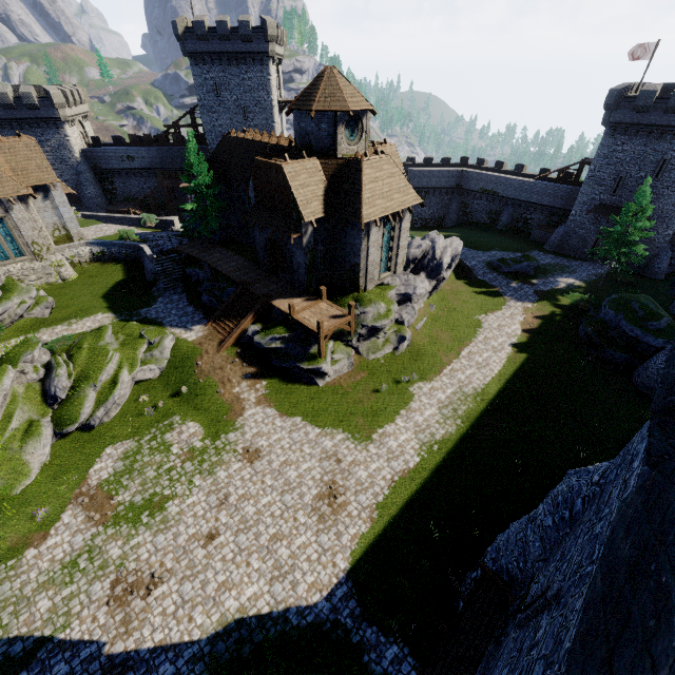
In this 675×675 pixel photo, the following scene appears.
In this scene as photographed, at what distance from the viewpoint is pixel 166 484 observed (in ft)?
60.3

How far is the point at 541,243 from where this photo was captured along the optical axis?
151ft

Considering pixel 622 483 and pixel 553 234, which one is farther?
pixel 553 234

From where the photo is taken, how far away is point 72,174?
1861 inches

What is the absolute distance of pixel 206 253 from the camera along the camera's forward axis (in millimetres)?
32469

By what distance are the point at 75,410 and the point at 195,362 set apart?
7.35m

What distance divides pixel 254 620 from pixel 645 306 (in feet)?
113

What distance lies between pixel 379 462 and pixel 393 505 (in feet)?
8.21

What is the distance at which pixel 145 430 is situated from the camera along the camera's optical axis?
2122 cm

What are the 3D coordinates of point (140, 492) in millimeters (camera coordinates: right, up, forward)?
(-10518, -8262, 18047)

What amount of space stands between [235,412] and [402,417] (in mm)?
10957

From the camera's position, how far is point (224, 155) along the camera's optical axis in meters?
32.4

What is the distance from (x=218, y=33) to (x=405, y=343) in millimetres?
41773

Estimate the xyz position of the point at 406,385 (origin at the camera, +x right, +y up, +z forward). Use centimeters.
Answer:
(498, -346, 2431)

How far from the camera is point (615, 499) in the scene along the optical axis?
6.61 meters

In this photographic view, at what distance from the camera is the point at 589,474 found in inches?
350

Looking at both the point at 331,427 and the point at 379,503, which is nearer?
the point at 379,503

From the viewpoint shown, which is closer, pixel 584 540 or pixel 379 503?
pixel 584 540

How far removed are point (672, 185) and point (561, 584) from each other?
4534cm

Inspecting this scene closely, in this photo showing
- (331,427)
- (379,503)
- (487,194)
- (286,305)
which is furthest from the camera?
(487,194)

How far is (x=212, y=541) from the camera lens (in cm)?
1612

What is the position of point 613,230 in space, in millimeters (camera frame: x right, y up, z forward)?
(26176, 10160, 32031)

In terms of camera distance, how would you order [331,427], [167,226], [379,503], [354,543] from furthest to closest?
[167,226], [331,427], [379,503], [354,543]
